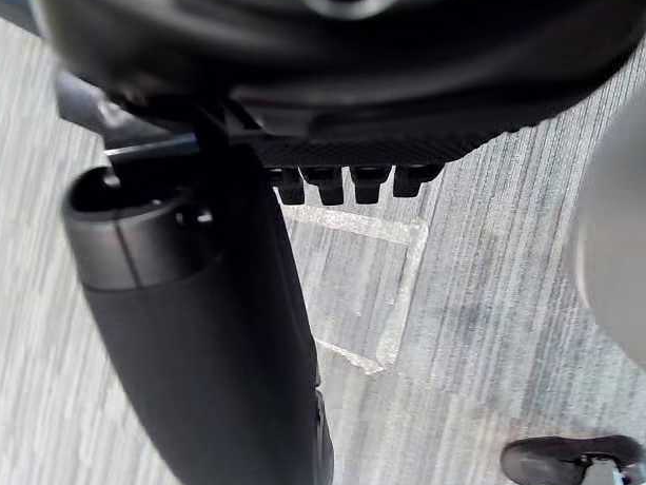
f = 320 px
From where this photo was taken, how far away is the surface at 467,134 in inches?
2.5
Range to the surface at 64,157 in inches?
48.4
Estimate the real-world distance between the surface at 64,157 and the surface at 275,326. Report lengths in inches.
61.5
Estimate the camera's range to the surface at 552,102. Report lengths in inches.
2.1
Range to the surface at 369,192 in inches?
5.5
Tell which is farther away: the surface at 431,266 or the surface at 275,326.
surface at 431,266
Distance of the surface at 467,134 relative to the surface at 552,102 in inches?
0.6
